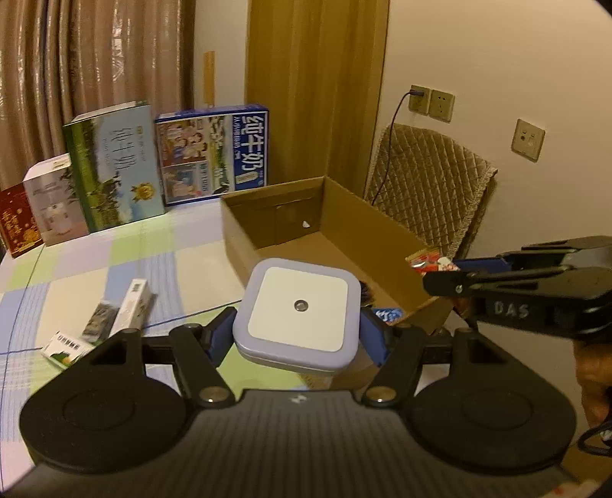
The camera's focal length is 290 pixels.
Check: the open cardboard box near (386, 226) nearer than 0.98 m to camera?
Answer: yes
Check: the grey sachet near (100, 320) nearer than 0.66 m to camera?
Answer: yes
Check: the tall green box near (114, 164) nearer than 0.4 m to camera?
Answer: no
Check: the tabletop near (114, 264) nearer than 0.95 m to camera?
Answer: yes
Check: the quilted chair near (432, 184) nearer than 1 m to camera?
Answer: yes
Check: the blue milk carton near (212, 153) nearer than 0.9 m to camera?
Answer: yes
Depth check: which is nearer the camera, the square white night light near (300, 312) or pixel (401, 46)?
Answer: The square white night light near (300, 312) and pixel (401, 46) differ in depth, and the closer of them is the square white night light near (300, 312).
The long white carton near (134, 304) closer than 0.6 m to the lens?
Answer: yes
